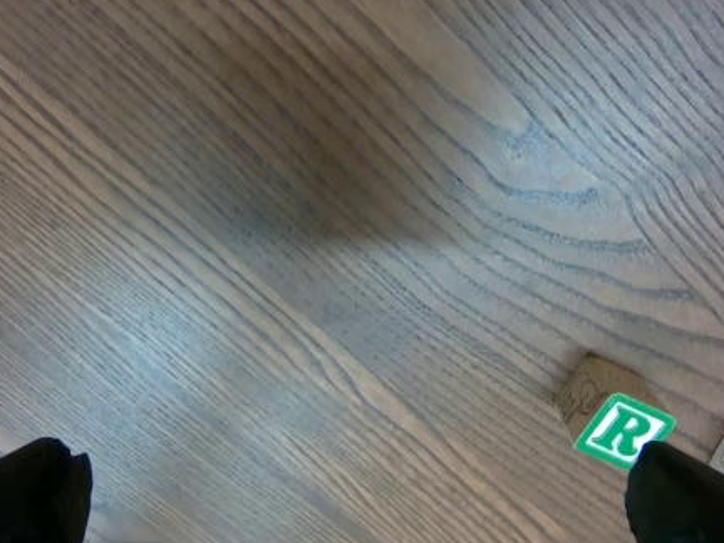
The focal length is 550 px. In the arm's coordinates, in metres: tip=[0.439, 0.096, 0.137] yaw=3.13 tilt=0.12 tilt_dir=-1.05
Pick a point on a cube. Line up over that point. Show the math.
Cube: pixel (614, 414)
Where the gripper would land: (359, 242)
Offset right in the image ≈ 0.104 m
Offset up in the image ≈ -0.058 m
Image right, in the arm's axes = (cos(yaw), sin(yaw)) = (cos(3.13), sin(3.13)) = (-1.000, 0.012)
Image up, in the arm's axes = (-sin(yaw), cos(yaw)) = (-0.012, -1.000)
Move = offset right · image right + offset up · image up = 0.104 · (-1.000, 0.012) + (-0.058) · (-0.012, -1.000) = (-0.103, 0.059) m
Target = tip + move = (0.439, 0.096) + (-0.103, 0.059) = (0.336, 0.155) m
Distance to move = √((-0.103)² + 0.059²) = 0.119 m
Lined up already (within 0.02 m)? 0.119 ≥ 0.02, so no
